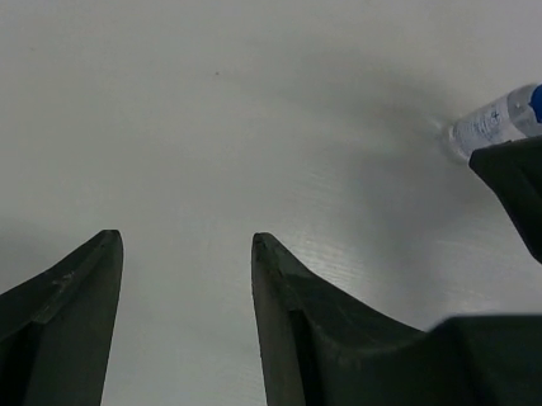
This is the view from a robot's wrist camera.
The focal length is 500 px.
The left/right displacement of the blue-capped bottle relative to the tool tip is 185mm right.
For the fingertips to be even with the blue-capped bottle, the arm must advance 118mm.
